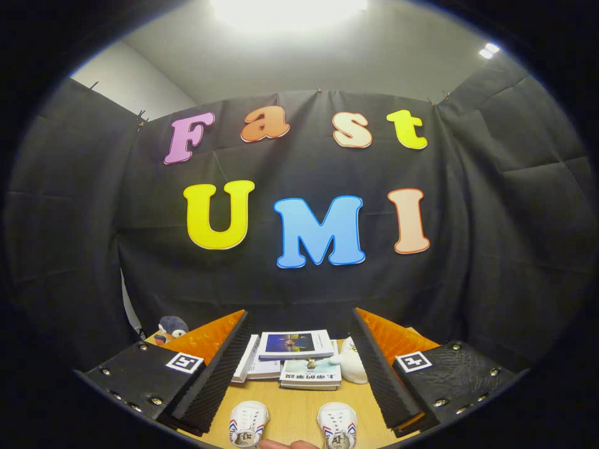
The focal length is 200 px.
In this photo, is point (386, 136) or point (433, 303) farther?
point (386, 136)

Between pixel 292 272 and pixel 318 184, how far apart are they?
1.442 ft

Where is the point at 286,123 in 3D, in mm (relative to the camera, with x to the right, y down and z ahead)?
(-69, -583, 916)

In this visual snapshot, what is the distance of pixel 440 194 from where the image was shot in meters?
0.78

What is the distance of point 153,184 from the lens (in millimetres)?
919

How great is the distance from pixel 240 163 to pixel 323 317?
0.87 metres

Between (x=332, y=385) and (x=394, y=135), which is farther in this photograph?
(x=394, y=135)

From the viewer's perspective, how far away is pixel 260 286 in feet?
2.69

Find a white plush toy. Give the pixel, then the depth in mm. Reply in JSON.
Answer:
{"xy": [350, 362], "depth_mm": 421}

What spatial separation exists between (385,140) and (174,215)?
111.9cm

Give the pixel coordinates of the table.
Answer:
(296, 408)

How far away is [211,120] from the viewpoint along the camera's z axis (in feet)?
3.13

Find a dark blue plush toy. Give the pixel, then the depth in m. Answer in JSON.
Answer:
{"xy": [170, 328], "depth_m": 0.472}

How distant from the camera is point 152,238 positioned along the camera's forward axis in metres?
0.88

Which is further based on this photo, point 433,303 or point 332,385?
point 433,303

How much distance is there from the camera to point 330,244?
0.82 meters

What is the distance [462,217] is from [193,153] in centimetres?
136.0

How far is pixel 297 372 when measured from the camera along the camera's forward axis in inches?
16.83

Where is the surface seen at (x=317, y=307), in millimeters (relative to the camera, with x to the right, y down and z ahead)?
(74, 400, 792)

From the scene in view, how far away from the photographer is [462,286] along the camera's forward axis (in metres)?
0.65
